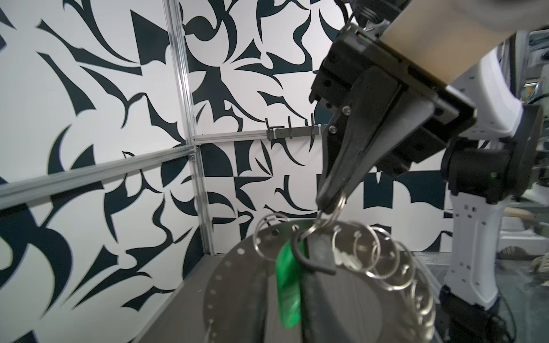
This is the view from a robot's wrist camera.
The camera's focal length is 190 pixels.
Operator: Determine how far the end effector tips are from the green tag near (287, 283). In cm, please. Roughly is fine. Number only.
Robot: 2
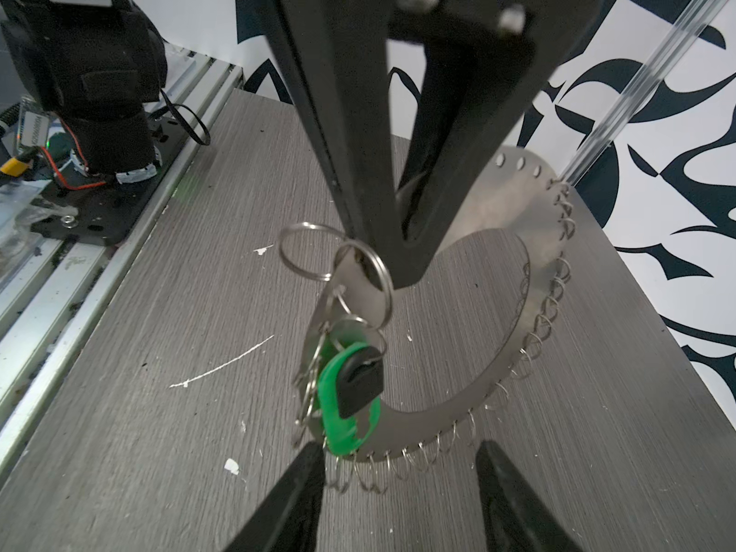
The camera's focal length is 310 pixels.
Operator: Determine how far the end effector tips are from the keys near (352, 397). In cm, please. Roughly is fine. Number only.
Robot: 2
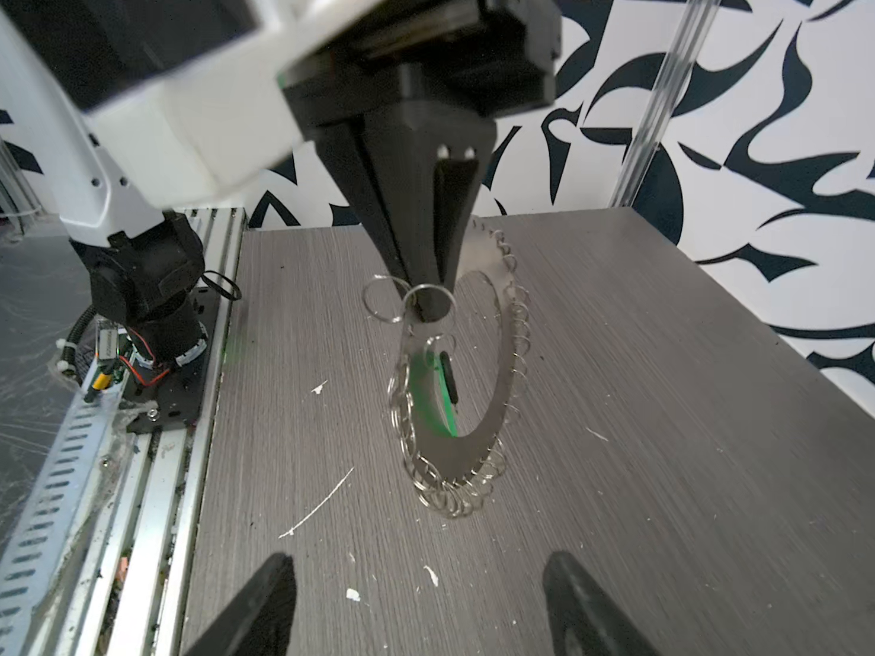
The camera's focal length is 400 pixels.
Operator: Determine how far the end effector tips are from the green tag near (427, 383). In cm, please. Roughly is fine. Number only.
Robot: 9
